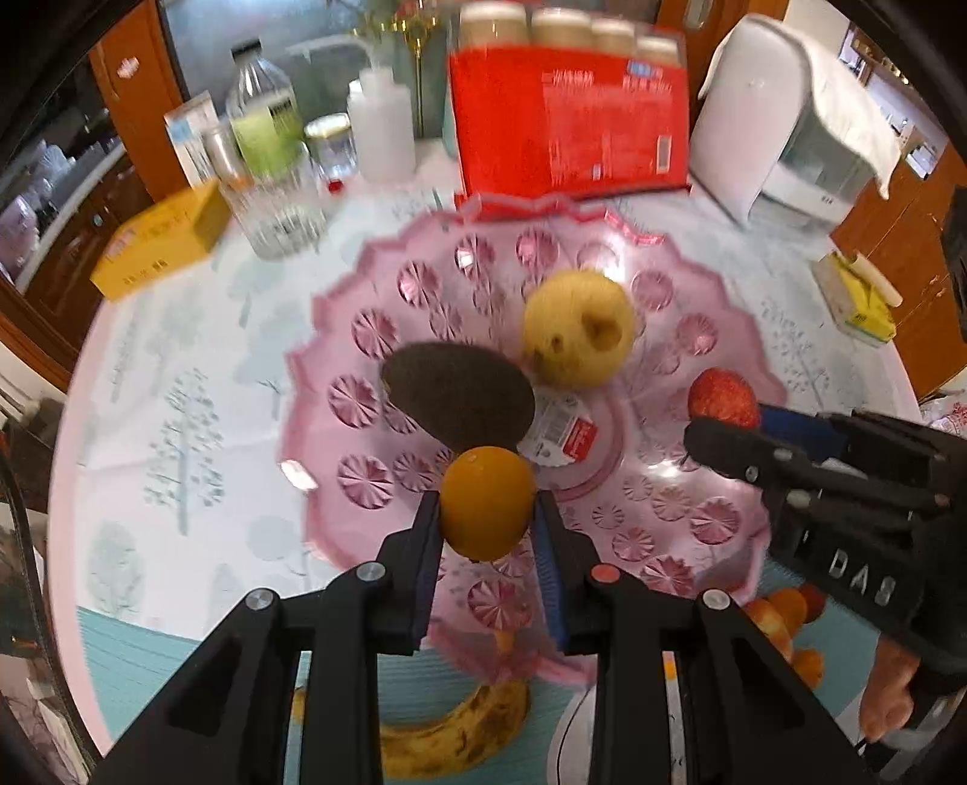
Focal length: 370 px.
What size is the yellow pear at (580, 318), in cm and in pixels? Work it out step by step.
Physical size ≈ 6.9 cm
Opposite edges: (579, 269), (582, 391)
Apparent size = sqrt((582 - 579)^2 + (391 - 269)^2) = 122 px
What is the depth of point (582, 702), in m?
0.161
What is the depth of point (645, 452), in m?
0.216
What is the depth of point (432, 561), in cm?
9.6
